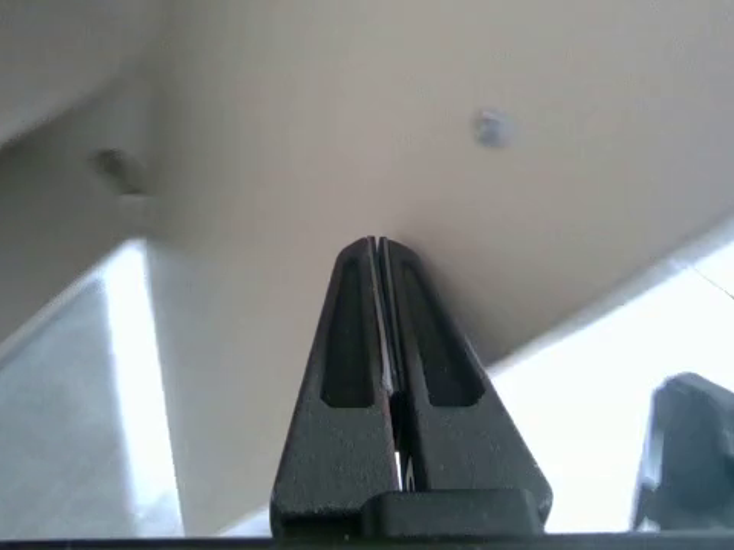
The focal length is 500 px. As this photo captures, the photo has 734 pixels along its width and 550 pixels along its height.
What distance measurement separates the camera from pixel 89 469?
0.594 metres

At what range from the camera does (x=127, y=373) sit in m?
0.669

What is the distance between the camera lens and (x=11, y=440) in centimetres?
57.2

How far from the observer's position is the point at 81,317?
677 millimetres

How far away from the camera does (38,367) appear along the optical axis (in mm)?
623

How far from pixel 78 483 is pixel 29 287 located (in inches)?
9.61

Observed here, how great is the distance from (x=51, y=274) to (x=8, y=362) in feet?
0.505

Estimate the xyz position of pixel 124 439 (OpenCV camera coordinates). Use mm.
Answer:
(-319, 216, 635)

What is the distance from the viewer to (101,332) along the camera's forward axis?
68.1 centimetres

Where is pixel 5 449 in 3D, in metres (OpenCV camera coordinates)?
(-0.430, 0.208, 0.565)

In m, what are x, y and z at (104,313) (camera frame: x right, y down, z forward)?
(-0.376, 0.056, 0.693)

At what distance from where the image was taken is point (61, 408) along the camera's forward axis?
2.009 ft

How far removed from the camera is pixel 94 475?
59.3cm

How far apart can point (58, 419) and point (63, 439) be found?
26 mm

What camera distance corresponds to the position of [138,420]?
25.66 inches
